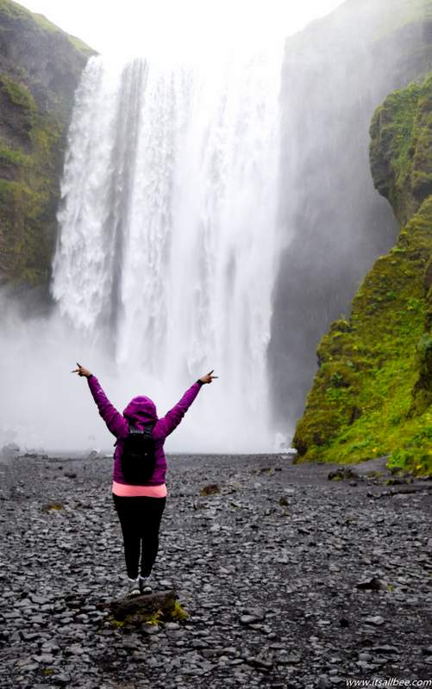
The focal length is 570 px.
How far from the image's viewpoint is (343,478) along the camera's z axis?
16297 mm

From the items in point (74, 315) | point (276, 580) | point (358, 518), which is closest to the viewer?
point (276, 580)

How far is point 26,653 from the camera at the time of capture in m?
4.76

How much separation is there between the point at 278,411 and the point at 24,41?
3946cm

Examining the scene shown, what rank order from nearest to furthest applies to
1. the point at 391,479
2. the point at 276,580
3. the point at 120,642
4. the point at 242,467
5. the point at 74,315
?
the point at 120,642
the point at 276,580
the point at 391,479
the point at 242,467
the point at 74,315

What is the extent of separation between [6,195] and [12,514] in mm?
40542

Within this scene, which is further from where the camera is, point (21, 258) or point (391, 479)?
point (21, 258)

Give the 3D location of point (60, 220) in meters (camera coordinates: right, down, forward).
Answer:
(-13.37, -10.74, 49.28)

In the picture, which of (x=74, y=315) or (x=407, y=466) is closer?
(x=407, y=466)

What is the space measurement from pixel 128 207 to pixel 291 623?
45.4 metres

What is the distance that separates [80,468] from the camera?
23047 mm

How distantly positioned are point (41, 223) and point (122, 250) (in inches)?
307

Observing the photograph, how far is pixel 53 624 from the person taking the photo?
5.41 meters

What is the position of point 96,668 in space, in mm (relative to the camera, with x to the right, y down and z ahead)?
(-942, 2552, 4496)

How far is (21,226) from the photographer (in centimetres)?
4753

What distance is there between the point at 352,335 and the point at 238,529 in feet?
56.2

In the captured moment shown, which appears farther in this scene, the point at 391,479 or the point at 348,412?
the point at 348,412

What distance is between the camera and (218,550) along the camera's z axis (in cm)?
848

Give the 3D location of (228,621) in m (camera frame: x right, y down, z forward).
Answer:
(0.12, 2.73, 5.63)

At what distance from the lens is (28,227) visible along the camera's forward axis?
4809 cm

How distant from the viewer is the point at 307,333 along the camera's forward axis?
45.3 metres

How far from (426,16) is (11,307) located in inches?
1566

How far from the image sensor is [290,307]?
4556 centimetres
